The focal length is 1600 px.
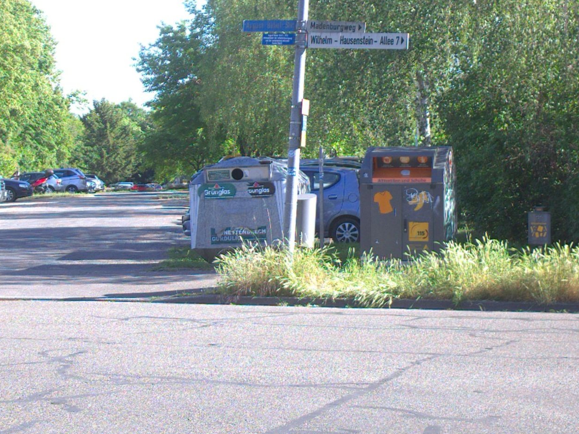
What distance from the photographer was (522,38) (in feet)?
91.9

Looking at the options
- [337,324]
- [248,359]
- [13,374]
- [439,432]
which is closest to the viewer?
[439,432]

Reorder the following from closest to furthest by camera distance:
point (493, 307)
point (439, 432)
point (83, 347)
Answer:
point (439, 432) → point (83, 347) → point (493, 307)

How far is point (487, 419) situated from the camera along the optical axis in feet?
32.1

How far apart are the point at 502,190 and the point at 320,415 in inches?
709

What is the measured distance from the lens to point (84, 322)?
16.8m

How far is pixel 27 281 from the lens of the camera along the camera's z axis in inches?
898

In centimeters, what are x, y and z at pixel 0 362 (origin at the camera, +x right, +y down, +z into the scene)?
(-232, 117, 1276)

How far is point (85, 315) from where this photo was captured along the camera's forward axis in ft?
57.9

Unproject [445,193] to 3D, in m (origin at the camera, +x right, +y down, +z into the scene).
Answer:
(2.21, -0.34, 22.76)

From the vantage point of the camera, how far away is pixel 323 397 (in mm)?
10806

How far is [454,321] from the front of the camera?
56.0 ft

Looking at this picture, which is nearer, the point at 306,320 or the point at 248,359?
the point at 248,359

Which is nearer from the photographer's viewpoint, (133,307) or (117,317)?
(117,317)

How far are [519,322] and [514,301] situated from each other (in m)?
1.82

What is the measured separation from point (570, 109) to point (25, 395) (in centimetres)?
1499

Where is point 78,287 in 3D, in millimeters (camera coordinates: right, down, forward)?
(-2933, 970, 22110)

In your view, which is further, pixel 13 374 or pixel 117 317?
pixel 117 317

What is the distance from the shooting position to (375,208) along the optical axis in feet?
91.6

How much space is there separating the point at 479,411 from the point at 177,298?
1070 cm

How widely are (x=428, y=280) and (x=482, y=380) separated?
8.74 m

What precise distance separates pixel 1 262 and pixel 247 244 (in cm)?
462

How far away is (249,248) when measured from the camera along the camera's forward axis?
20531mm
